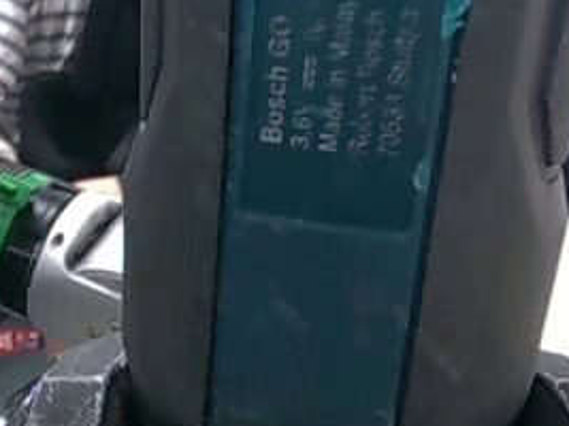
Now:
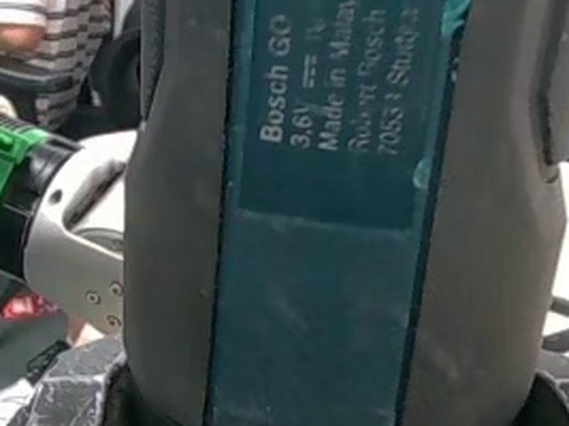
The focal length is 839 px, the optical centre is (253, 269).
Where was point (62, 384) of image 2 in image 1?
on the gripper
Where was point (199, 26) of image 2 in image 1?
on the gripper
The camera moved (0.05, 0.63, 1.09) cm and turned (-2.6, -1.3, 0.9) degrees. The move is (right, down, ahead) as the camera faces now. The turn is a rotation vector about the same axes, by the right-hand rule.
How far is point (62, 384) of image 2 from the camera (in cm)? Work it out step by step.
Match in image 1: it moves with the camera, so can't triangulate
Depth by eye: about 7.9 cm
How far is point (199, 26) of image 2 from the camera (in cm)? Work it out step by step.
Match in image 1: it moves with the camera, so can't triangulate
Depth by eye: about 6.1 cm
